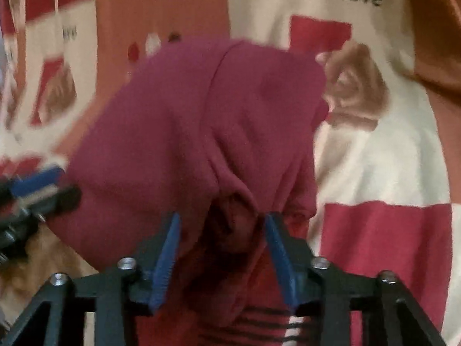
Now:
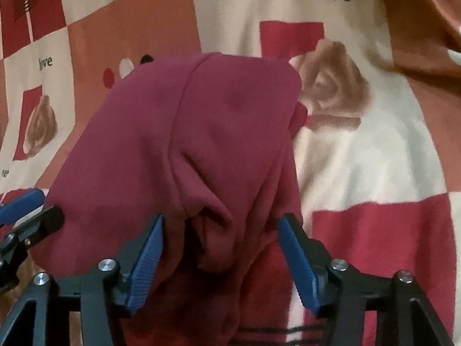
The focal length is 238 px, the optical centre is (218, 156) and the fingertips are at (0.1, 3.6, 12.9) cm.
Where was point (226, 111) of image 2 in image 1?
[254, 102]
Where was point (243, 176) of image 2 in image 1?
[267, 164]
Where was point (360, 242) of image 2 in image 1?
[366, 238]
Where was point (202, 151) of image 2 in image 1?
[229, 137]
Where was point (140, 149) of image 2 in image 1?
[166, 130]
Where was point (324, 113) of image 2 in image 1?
[344, 112]
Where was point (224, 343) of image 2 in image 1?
[230, 321]
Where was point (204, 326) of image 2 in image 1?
[213, 304]
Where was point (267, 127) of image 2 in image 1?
[293, 119]
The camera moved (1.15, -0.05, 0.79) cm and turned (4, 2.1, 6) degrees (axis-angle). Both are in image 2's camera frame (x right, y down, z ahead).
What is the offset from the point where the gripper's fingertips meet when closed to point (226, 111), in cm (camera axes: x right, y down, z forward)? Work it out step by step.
Same point in image 1: (254, 102)
Lens distortion: too large to triangulate
Depth ≈ 16.1 cm
Right of the camera = (x − centre x) × depth ÷ focal length = (226 − 218) × 16.1 ÷ 238 = 0.5 cm
Down from the camera = (y − centre y) × depth ÷ focal length = (111 − 156) × 16.1 ÷ 238 = -3.0 cm
From the fingertips = (right, down, depth) − fingertips = (0.5, -3.0, 16.1) − (0.1, 3.6, 12.9) = (0.4, -6.6, 3.2) cm
Would the fingertips close on that exact spot? no
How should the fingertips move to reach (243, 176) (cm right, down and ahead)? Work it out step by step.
Same point in image 1: (267, 164)
Lens distortion: small
Without the rotation = (267, 164) rotated by (-4, -2.1, -6) degrees = (260, 176)
Disparity in x = 260 − 243 = 17 px
Pixels from centre = 260 − 218 = 42 px
Depth = (focal length × move right − pixels from centre × move ahead) ÷ disparity = (238 × 1.15 − 42 × 0.79) ÷ 17 = (273.7 − 33.18) ÷ 17 = 240.52 ÷ 17 = 14.1 cm
Right of the camera = (x − centre x) × depth ÷ focal length = (243 − 218) × 14.1 ÷ 238 = 1.5 cm
Down from the camera = (y − centre y) × depth ÷ focal length = (176 − 156) × 14.1 ÷ 238 = 1.2 cm
From the fingertips = (right, down, depth) − fingertips = (1.5, 1.2, 14.1) − (0.1, 3.6, 12.9) = (1.4, -2.4, 1.2) cm
Would the fingertips close on that exact spot? no
